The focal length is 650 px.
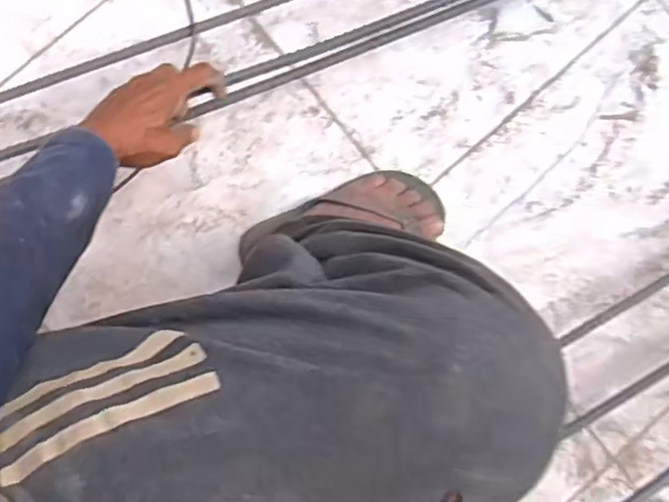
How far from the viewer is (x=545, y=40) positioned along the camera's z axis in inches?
31.88

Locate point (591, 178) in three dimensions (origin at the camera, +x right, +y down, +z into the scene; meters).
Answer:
(0.305, -0.093, 0.849)

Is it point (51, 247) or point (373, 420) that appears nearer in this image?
point (373, 420)

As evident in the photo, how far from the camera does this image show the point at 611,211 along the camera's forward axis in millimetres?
855

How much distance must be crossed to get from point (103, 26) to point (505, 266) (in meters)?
0.548

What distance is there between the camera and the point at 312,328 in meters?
0.314

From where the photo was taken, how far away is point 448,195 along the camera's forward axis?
0.795 m

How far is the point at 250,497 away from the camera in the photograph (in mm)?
297

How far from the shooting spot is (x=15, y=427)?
12.90 inches

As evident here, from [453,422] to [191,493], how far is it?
119mm

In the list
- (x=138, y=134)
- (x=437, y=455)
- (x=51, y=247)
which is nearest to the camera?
(x=437, y=455)

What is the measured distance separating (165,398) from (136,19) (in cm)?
52.0

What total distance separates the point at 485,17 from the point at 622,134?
0.734 feet

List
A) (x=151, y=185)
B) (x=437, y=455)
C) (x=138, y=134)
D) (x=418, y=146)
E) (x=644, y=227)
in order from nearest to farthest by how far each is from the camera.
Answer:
(x=437, y=455), (x=138, y=134), (x=151, y=185), (x=418, y=146), (x=644, y=227)

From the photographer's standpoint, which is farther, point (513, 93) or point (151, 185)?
point (513, 93)

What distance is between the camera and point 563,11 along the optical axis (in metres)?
0.814

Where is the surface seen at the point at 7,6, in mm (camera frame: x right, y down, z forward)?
(-356, -265, 646)

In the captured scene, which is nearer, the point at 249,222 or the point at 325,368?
the point at 325,368

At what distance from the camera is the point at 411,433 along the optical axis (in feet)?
0.936

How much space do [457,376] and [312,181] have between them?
0.495 m

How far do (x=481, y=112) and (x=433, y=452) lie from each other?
1.907ft

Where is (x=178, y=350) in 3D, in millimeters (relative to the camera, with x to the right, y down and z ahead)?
(-79, 49, 327)

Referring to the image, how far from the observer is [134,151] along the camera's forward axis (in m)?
0.498
